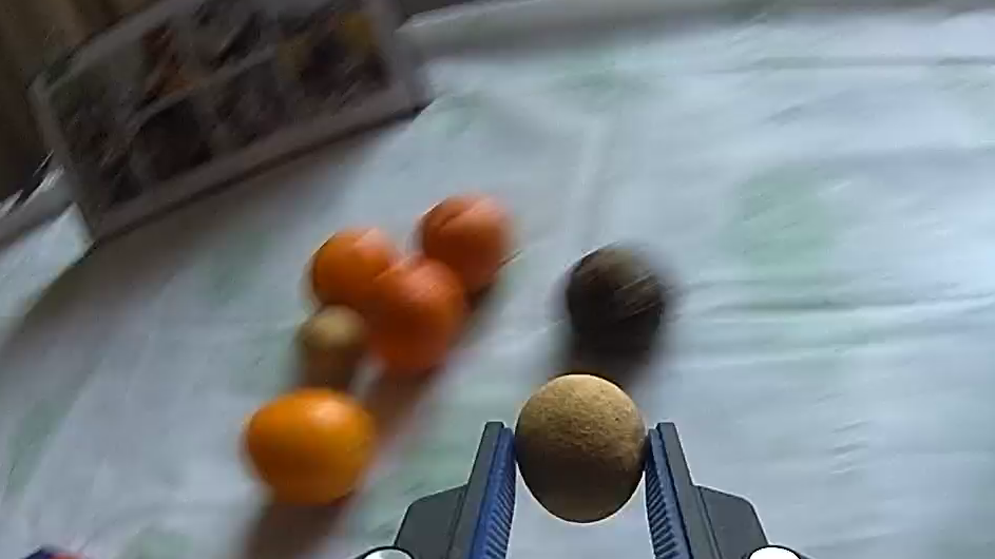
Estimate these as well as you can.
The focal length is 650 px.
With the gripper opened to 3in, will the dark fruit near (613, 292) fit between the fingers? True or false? True.
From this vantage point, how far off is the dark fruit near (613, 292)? Close to 209mm.
